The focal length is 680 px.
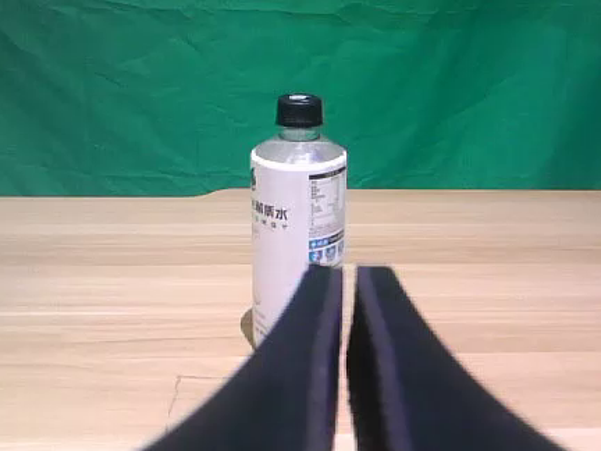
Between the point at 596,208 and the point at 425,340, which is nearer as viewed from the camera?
the point at 425,340

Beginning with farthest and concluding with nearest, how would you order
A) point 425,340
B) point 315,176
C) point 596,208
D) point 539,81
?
point 539,81, point 596,208, point 315,176, point 425,340

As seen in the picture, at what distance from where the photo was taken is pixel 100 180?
106.2 centimetres

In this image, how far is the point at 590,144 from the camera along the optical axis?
0.987 meters

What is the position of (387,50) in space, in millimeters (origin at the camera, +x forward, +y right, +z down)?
(961, 124, -251)

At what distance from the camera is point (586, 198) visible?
2.611 feet

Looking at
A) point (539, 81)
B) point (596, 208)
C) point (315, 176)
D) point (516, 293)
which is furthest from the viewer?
point (539, 81)

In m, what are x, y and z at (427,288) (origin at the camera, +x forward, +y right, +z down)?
(0.599, 0.111, 0.055)

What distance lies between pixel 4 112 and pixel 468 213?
69.3 cm

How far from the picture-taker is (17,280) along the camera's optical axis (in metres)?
0.616

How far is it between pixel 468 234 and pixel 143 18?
0.559 metres

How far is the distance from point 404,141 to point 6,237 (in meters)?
0.558

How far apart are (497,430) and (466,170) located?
0.982 meters

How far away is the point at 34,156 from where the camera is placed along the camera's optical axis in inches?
41.51

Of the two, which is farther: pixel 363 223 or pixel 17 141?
pixel 17 141

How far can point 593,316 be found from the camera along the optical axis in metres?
0.558

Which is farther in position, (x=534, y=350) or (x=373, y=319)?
(x=534, y=350)

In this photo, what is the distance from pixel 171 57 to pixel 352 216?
1.348 ft

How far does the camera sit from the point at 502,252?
2.174ft

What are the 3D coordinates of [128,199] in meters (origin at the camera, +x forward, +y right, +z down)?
(0.784, -0.191, -0.030)

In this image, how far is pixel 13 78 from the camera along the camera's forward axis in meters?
1.007

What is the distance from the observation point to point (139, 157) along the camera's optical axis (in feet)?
3.423

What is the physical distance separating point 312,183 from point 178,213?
1.111ft
